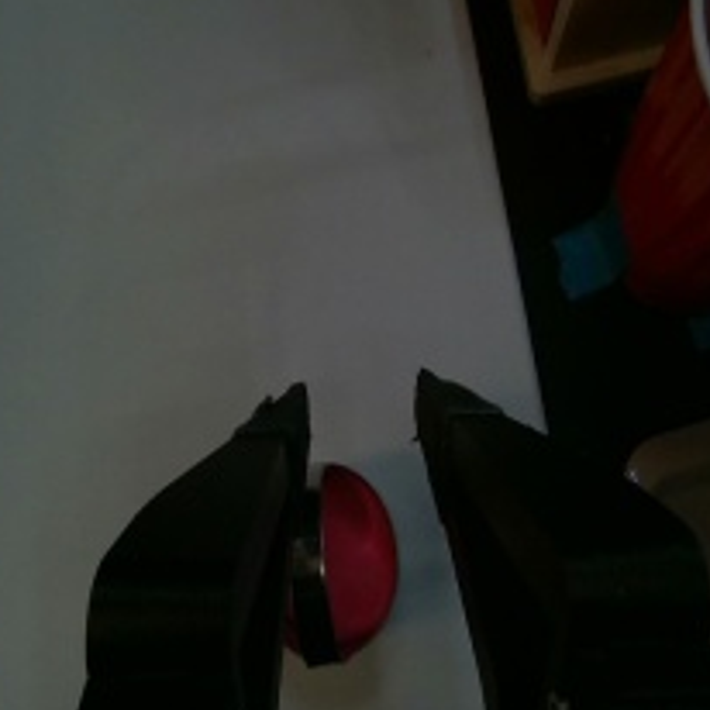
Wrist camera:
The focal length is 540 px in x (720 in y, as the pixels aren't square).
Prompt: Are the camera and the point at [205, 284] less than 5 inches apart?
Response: No.

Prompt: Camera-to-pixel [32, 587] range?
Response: 8.9 inches.

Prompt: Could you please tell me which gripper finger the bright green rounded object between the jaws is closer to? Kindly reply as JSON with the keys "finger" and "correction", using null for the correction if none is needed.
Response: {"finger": "left", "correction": "The rounded object is red or pinkish-red with a dark band, not bright green."}

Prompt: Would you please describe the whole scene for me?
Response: This is a dimly lit view looking down past two dark gripper fingers at a pale, flat surface. A rounded red object with a dark band sits between the fingers, partly hidden by the left one. Beyond the surface's right edge is a dark area with a reddish-orange object, some blue pieces and part of a wooden item.

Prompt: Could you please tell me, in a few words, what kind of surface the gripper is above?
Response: A plain, pale, flat surface.

